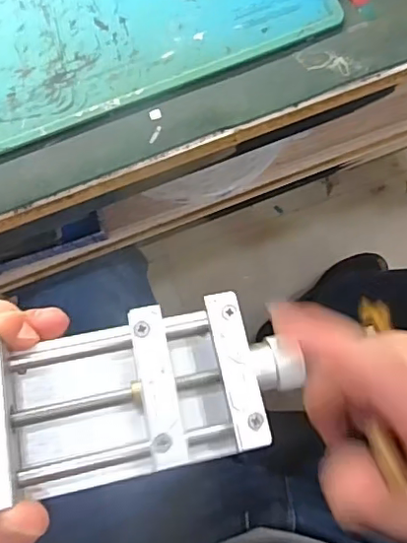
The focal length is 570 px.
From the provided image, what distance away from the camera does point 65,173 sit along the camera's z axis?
0.277m

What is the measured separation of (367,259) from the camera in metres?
1.035

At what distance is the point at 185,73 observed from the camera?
28.0cm

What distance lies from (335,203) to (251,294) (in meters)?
0.231

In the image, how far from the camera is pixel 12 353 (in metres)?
0.226

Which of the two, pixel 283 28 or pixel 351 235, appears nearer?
pixel 283 28

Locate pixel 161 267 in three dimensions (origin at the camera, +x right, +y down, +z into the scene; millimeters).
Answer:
(-81, -9, 1091)

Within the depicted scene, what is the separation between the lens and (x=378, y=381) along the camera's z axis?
0.220 m

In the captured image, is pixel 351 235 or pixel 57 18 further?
pixel 351 235

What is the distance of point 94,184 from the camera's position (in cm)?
28.2

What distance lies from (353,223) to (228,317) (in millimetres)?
892

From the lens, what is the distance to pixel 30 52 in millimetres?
285

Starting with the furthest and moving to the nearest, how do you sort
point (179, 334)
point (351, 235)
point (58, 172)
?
point (351, 235) > point (58, 172) > point (179, 334)

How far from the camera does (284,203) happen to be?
1.077 m

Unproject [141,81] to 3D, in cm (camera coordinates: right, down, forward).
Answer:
(-3.1, -9.6, 28.1)

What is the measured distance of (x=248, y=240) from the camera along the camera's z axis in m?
1.087

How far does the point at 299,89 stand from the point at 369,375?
0.146 metres

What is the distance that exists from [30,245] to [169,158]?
0.183 m

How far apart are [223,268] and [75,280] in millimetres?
596

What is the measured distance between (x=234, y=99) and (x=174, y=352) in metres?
0.132

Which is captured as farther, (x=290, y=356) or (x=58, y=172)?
(x=58, y=172)

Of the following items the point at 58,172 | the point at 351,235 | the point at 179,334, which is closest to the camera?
the point at 179,334

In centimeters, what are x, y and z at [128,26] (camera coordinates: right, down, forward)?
(-3.9, -12.8, 28.6)
